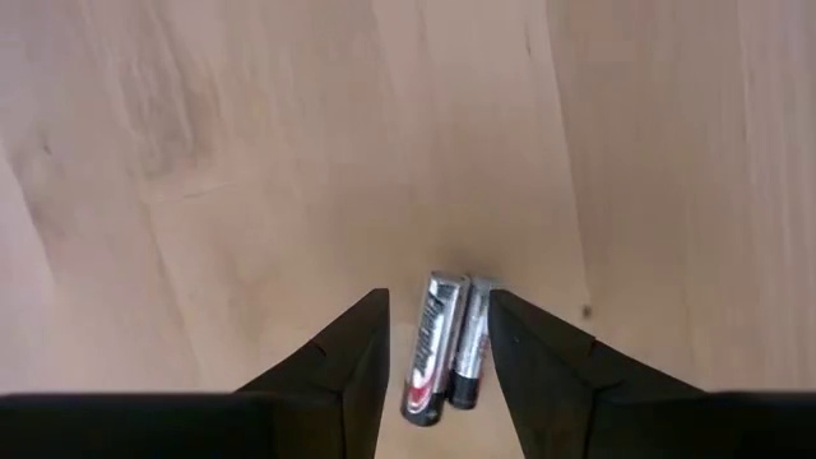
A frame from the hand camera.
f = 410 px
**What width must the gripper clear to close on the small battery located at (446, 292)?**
12 mm

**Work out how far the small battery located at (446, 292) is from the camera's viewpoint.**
I'd say 121 mm.

